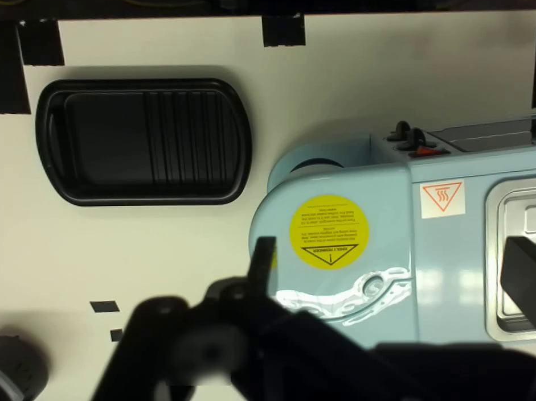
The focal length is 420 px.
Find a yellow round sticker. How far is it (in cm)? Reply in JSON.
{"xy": [328, 232], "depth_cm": 34.3}
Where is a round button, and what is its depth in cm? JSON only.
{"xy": [373, 285], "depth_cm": 35.4}
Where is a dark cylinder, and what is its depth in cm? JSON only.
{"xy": [3, 364], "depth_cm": 56.6}
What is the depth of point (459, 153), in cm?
33.7
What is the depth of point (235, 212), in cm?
56.4
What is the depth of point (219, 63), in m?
0.510
